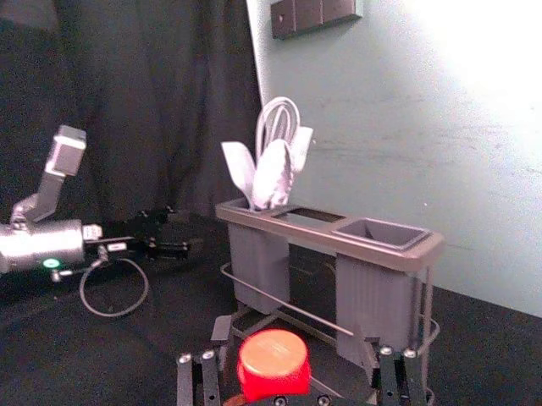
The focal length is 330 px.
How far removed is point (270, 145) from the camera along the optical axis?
324mm

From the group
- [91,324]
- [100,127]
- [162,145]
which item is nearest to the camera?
[91,324]

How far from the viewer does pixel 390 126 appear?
30.93 inches

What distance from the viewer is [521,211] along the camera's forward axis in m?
0.645

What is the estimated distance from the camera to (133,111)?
0.846 m

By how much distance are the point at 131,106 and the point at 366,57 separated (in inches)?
23.27

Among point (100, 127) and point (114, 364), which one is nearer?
point (114, 364)

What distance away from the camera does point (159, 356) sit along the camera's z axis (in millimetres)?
385

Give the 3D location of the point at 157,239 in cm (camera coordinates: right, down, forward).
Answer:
(-15.1, 4.8, 44.9)

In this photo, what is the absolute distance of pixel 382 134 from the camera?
0.805 m

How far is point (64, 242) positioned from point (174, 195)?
1.894 ft

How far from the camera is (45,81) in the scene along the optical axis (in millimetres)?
719

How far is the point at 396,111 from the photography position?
30.21 inches

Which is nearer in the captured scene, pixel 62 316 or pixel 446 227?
pixel 62 316

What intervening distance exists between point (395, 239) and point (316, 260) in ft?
1.173

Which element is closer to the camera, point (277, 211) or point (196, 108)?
point (277, 211)

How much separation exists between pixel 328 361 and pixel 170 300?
252 millimetres

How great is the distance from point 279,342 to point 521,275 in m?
0.729

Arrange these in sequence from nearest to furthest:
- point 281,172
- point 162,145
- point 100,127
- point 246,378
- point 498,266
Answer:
point 246,378
point 281,172
point 498,266
point 100,127
point 162,145

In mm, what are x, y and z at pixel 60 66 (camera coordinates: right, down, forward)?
(-465, -306, 732)

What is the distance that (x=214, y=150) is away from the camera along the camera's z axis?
1006 millimetres

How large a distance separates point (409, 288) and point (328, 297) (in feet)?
0.887

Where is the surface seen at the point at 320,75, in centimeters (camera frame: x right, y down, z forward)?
(13.4, -34.2, 88.6)
